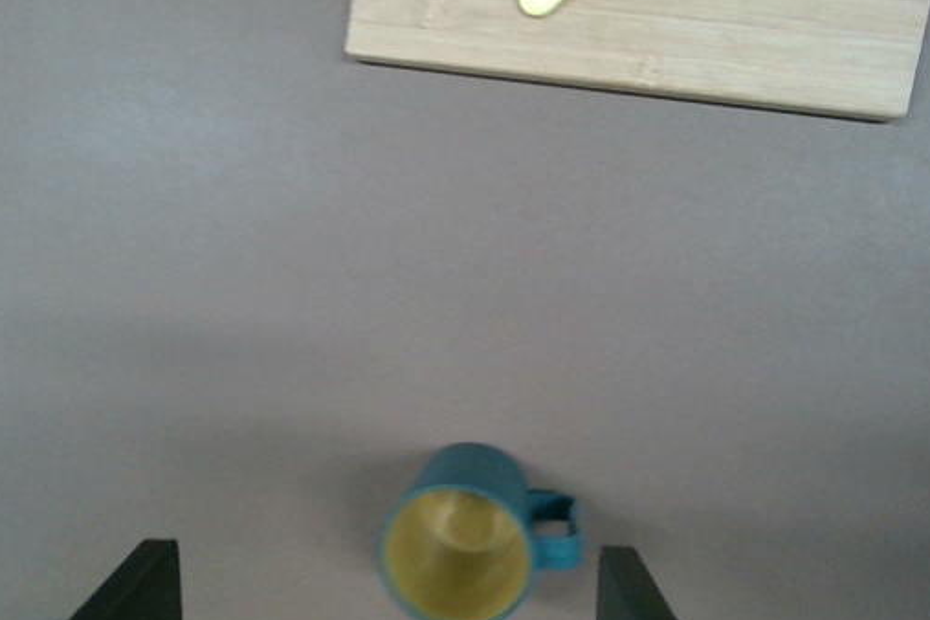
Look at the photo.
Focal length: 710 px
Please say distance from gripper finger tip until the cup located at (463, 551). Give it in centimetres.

29.1

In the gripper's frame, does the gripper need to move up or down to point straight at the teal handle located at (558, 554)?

down

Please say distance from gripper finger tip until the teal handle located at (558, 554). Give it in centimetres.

23.5

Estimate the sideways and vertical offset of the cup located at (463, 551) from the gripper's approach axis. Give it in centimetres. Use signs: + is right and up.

[2.7, -10.8]

